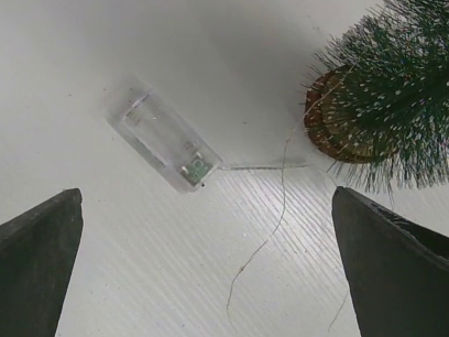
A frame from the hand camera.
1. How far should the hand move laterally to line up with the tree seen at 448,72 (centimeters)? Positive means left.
-12
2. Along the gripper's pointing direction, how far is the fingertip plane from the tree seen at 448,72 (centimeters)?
8
